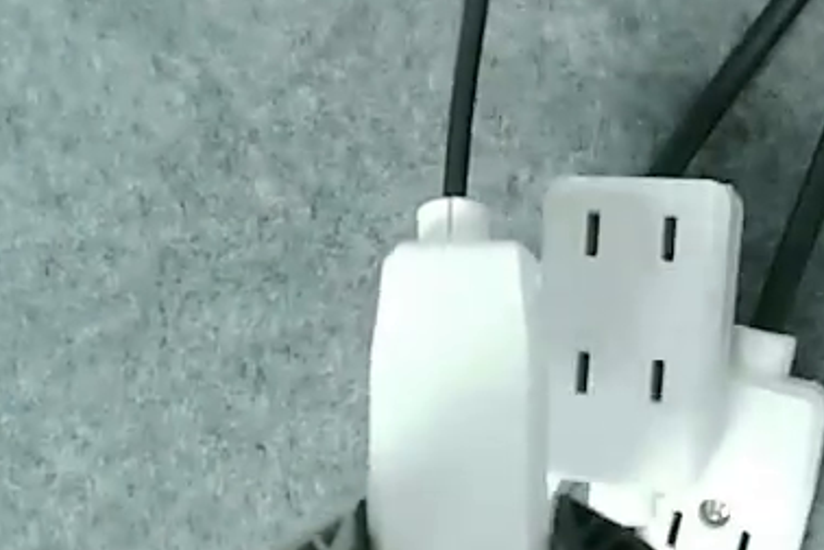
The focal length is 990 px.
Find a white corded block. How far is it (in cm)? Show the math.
Position in the image: (456, 428)
Edge pixels: (369, 428), (543, 428)
Span in the image = 543 − 369 = 174 px
True span ≈ 2.2 cm
Depth = focal length × true span ÷ span in the image = 990 × 2.2 ÷ 174 = 12.5 cm
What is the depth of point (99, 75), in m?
0.254
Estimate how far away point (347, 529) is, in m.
0.121
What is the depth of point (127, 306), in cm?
26.7
